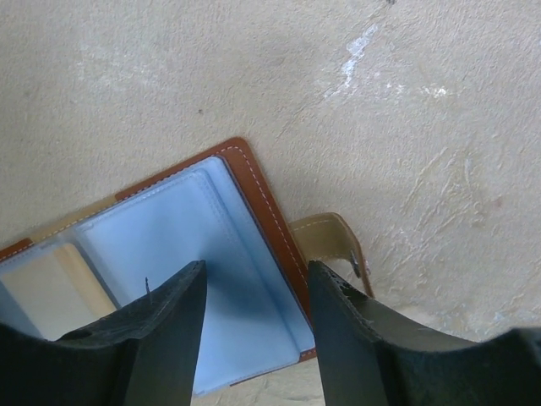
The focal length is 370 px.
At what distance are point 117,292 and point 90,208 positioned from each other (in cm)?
3.8

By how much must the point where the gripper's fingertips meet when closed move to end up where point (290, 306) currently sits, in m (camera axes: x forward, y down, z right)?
(0.013, 0.017, 0.014)

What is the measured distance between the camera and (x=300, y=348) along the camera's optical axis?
0.543 feet

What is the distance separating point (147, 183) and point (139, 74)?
43 mm

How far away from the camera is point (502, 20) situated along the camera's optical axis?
0.13 metres

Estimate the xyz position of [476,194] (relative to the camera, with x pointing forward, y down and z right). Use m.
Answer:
(0.149, -0.004, 0.083)

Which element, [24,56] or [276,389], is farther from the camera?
[276,389]

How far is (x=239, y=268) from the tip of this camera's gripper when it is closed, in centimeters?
1.1

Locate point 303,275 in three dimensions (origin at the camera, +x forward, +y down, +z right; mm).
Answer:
(157, 31, 14)

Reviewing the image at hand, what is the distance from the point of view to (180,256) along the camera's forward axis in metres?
0.15

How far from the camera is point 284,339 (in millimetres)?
164

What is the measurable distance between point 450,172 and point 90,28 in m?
0.15

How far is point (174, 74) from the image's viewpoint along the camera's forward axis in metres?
0.14

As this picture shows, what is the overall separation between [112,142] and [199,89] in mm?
41

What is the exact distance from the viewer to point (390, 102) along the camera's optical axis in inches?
5.51

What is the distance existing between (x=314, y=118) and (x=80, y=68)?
91 millimetres

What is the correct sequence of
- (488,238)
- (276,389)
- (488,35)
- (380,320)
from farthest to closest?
(276,389)
(488,238)
(488,35)
(380,320)

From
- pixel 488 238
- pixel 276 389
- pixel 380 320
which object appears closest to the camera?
pixel 380 320

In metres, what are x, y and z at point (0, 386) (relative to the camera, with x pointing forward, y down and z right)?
(0.035, 0.018, -0.027)

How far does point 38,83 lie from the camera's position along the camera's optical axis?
0.458 feet

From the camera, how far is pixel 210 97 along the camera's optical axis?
0.460 feet

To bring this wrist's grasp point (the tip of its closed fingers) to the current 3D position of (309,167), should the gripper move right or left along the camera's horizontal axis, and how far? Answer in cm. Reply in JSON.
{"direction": "right", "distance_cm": 2.1}

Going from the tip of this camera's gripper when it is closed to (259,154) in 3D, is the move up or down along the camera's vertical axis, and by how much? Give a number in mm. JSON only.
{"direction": "up", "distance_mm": 47}

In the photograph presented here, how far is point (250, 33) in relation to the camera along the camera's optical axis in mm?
134
